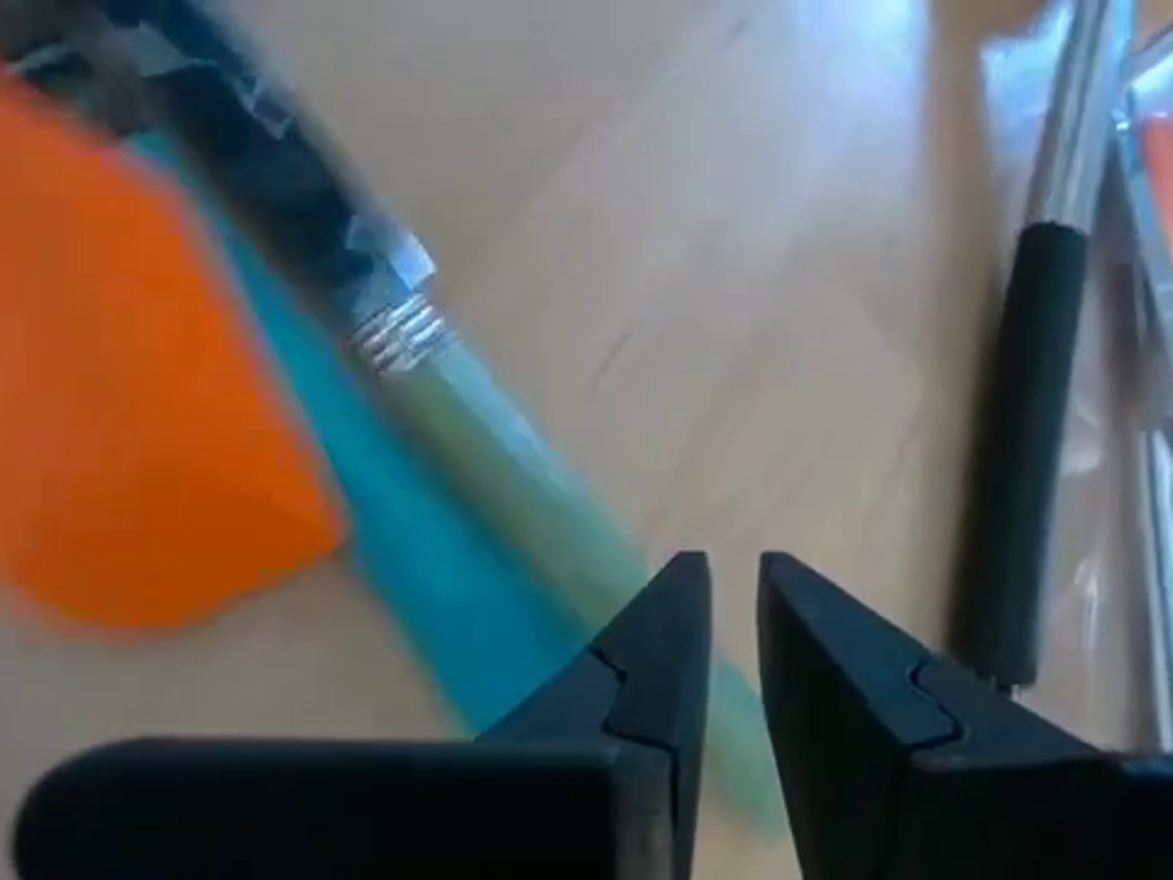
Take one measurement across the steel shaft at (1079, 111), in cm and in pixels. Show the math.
Physical size ≈ 1.6 cm
Edges: (1051, 105), (1111, 119)
Size in pixels = sqrt((1111 - 1051)^2 + (119 - 105)^2) = 62 px
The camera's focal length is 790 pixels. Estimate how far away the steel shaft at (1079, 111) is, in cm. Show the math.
Depth = focal length * physical size / size in pixels = 790 * 1.6 / 62 = 20.4 cm
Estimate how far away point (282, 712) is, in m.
0.105
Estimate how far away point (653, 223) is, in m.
0.150
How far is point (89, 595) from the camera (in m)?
0.094
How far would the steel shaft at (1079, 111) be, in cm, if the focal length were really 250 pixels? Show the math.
Depth = focal length * physical size / size in pixels = 250 * 1.6 / 62 = 6.5 cm
